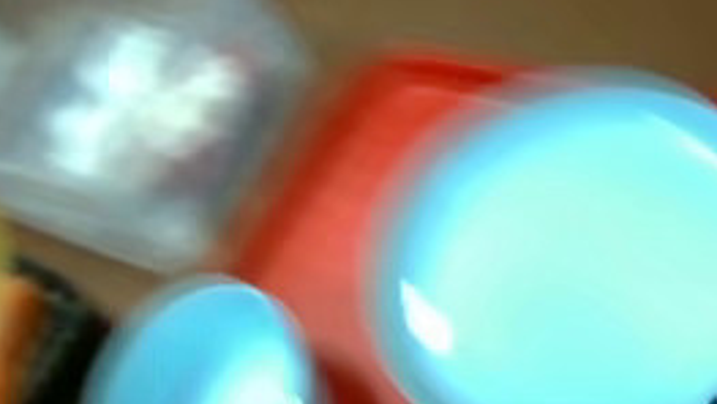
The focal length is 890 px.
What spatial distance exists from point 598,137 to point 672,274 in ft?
0.26

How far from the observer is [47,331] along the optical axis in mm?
510

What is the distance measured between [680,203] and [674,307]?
0.162ft

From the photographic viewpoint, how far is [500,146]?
0.46 metres

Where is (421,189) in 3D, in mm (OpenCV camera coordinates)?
(31, -7, 463)

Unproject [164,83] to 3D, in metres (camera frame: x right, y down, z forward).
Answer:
(-0.132, -0.081, 0.590)

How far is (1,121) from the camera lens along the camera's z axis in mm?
725

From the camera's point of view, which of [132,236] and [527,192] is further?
[132,236]

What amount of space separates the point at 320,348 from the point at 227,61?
0.19 meters

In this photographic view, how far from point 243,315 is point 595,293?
0.17 meters

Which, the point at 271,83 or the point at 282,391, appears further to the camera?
the point at 271,83

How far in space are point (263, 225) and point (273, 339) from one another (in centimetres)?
8.4

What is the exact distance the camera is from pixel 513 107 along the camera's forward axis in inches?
18.87

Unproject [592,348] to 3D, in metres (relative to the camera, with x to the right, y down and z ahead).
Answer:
(0.098, 0.061, 0.395)

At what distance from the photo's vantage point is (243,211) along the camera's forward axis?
54.4 centimetres

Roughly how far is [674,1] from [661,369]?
203mm

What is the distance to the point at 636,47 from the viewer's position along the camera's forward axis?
47.0cm

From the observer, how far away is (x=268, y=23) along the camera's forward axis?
0.55 meters

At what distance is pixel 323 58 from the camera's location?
22.86 inches

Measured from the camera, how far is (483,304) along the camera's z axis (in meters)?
0.43

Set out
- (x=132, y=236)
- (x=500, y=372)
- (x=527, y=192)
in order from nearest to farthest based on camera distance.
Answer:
1. (x=500, y=372)
2. (x=527, y=192)
3. (x=132, y=236)

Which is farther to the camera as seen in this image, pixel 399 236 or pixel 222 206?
pixel 222 206

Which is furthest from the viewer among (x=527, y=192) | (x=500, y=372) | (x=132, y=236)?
(x=132, y=236)
